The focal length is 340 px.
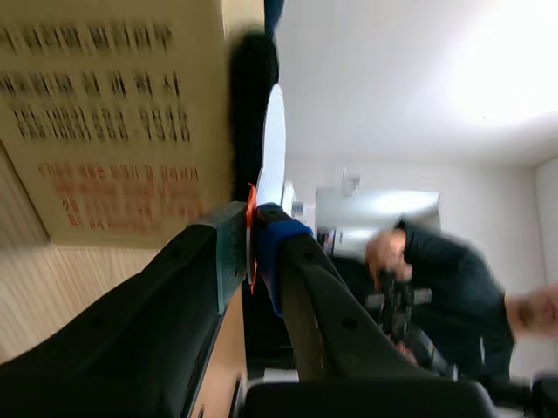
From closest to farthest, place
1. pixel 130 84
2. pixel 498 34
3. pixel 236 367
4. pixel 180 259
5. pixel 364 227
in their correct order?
pixel 180 259, pixel 130 84, pixel 236 367, pixel 498 34, pixel 364 227

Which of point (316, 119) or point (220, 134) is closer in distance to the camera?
point (220, 134)

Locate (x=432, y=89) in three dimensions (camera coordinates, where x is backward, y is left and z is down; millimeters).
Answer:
(-1548, -674, -540)

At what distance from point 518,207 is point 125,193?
102.31 inches

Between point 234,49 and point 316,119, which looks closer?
point 234,49

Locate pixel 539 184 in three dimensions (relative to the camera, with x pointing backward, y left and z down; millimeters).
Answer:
(-2170, -1643, -148)

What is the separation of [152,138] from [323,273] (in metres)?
0.088

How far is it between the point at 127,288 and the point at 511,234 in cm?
258.7

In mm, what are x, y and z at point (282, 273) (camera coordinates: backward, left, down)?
(-95, 0, 19)

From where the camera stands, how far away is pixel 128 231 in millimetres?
157

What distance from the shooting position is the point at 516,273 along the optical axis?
6.976 feet

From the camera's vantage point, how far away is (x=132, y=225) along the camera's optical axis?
0.508ft

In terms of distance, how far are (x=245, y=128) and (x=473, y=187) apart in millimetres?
2501

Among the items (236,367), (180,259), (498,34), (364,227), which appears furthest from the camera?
(364,227)

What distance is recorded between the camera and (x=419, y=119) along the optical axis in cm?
180.7

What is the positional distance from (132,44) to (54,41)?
1.09 inches

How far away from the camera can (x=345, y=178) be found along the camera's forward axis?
2.421 metres

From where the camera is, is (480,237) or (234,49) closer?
(234,49)

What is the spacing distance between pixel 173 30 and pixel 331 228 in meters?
2.380

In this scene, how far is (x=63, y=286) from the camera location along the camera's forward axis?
7.01 inches

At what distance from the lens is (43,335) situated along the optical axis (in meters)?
0.165

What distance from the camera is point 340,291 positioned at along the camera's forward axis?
0.074 meters

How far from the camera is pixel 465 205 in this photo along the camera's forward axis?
7.409 feet
